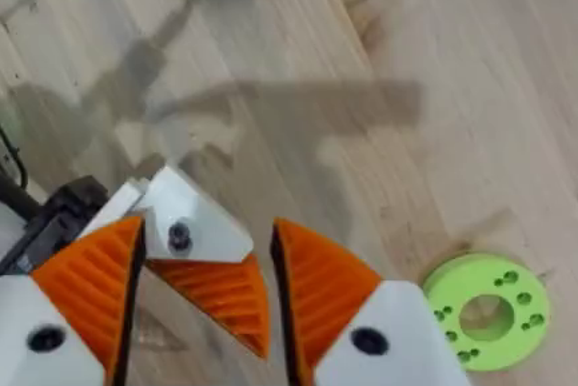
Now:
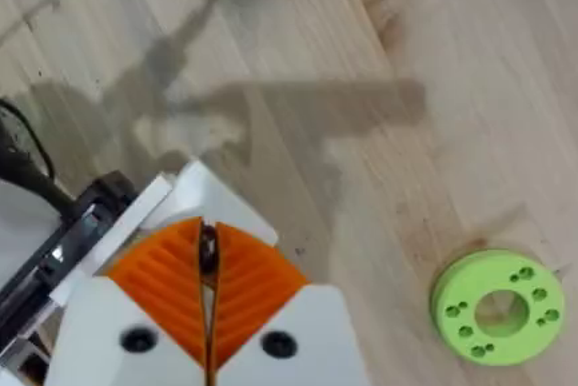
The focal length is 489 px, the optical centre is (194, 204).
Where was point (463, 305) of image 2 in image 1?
[448, 309]
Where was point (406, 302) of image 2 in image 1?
hidden
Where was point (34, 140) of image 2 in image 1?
[6, 145]
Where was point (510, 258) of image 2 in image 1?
[494, 262]
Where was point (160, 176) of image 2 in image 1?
[128, 182]
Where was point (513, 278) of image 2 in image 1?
[497, 282]
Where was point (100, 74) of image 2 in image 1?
[79, 76]
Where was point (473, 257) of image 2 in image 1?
[457, 261]
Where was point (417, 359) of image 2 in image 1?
hidden
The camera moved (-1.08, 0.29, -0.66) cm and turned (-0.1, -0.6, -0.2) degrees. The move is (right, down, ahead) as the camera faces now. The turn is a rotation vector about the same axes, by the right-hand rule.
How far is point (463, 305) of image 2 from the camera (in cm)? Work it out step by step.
Match in image 1: (448, 309)
Lens distortion: small
With the camera's turn undone = (448, 309) rotated by (0.1, 0.6, 0.2) degrees = (454, 310)
Parallax in x = 454 - 463 = -9 px, too small to triangulate
Depth by eye ≈ 35.9 cm
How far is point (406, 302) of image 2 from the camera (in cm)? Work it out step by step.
Match in image 1: hidden, so can't triangulate
Depth by eye ≈ 38.0 cm
